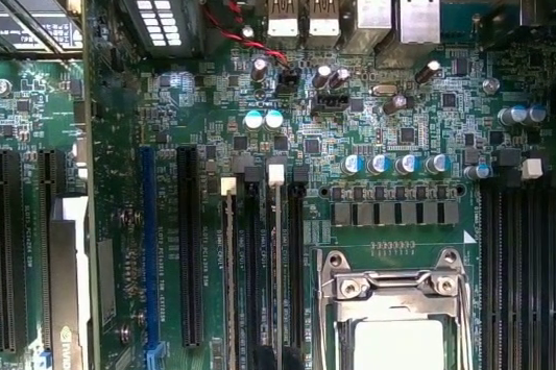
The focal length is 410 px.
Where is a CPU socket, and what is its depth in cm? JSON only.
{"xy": [394, 334], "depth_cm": 19.0}
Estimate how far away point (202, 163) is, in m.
0.190
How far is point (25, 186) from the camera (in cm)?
18.7
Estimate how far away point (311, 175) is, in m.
0.193
